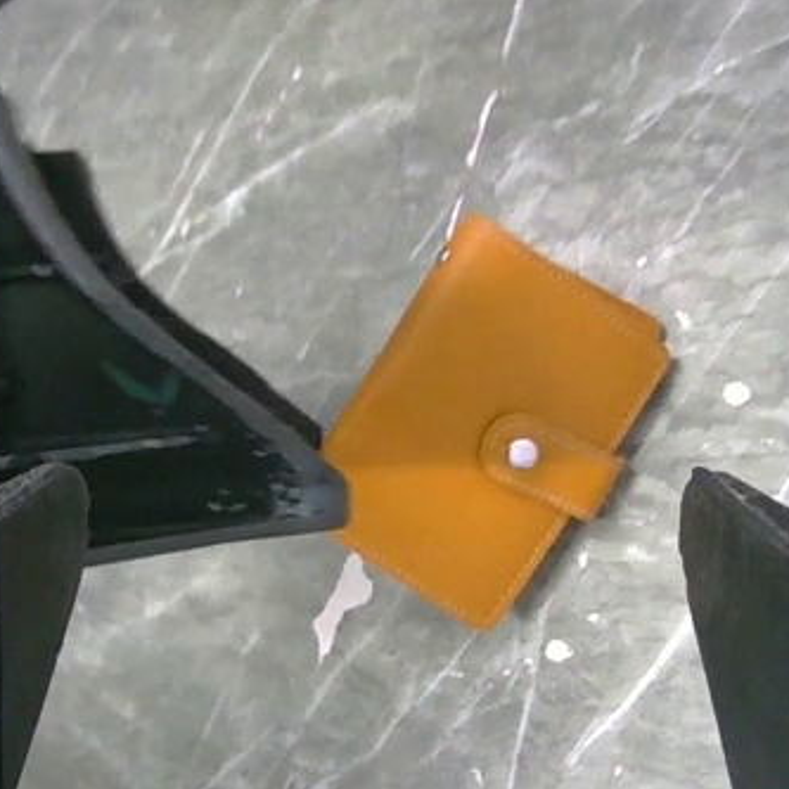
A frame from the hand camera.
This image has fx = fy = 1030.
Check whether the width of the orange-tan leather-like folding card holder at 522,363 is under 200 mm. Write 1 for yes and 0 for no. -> 1
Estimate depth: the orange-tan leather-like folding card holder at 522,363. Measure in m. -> 0.30 m.
